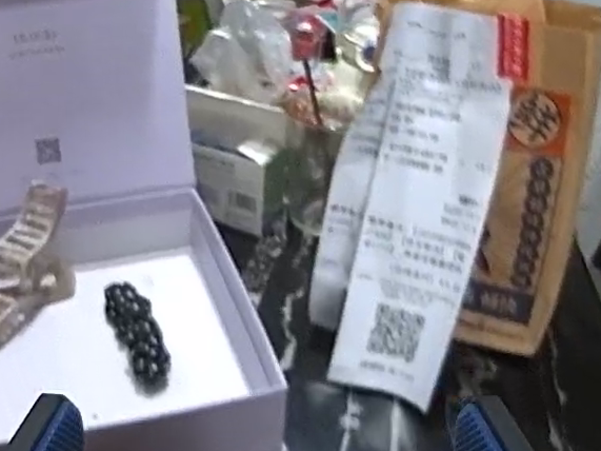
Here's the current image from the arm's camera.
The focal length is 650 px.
Q1. Teleop here, how wide is the long receipt near (420, 154) so I can set the jaws, in inches?
A1. Roughly 4.0 inches

Q2. Distance, the long receipt near (420, 154) to the pale lilac gift box near (40, 63), in inches?
A2. Roughly 11.4 inches

Q3. Measure longest side of the long receipt near (420, 154). (in inches)
A3. Roughly 9.6 inches

Q4. Give the depth of the long receipt near (420, 154) relative to the camera. (in inches)
A4. Roughly 15.7 inches

Q5. I'd like the distance from the camera to the pale lilac gift box near (40, 63). (in inches)
A5. Roughly 18.2 inches

